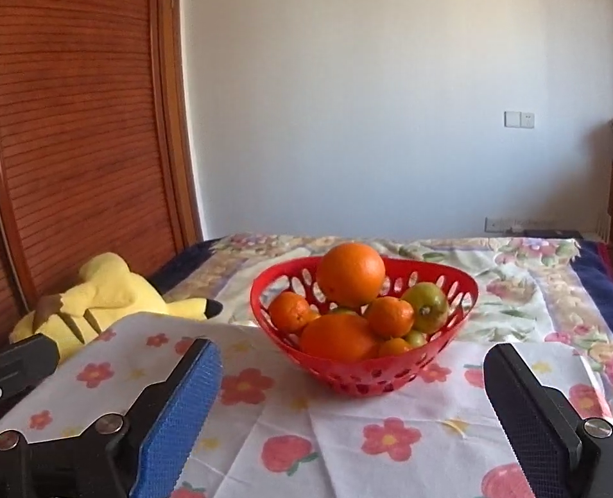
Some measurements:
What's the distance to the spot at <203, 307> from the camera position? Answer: 95.9cm.
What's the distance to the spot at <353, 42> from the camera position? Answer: 188.7cm.
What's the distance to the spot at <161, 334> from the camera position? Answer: 54.4cm.
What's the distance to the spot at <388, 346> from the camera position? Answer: 36.9cm.
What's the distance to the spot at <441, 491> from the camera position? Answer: 26.7cm.
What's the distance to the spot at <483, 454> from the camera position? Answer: 29.4cm.
